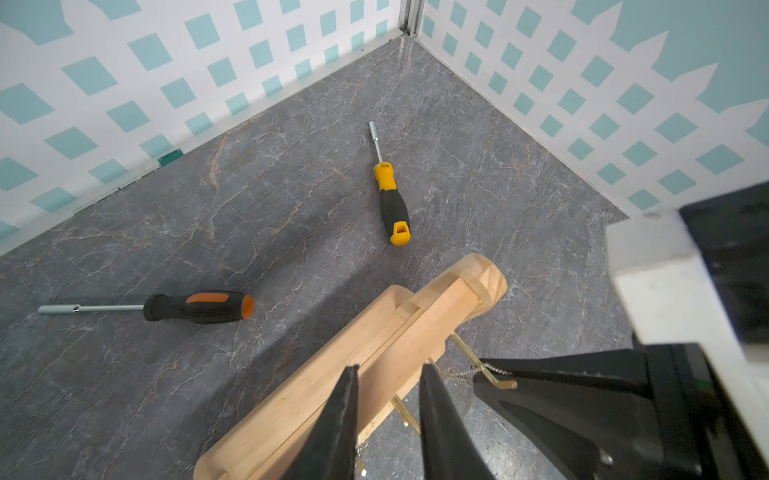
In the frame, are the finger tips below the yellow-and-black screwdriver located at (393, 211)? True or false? true
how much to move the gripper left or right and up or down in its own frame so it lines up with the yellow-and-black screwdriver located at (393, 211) 0.8 centimeters right and 3.8 centimeters down
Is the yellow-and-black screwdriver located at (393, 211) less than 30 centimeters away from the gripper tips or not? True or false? true
